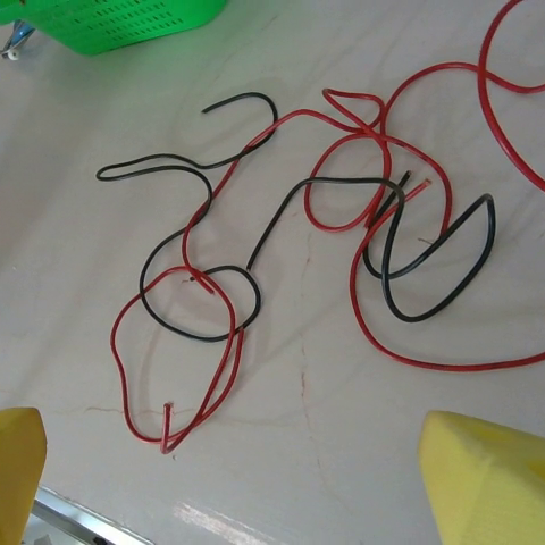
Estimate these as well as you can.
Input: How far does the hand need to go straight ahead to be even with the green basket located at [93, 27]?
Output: I'd say 394mm.
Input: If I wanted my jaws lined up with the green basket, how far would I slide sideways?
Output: That's 127mm left.
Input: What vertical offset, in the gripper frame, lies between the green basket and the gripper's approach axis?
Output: Around 90mm up, I think.
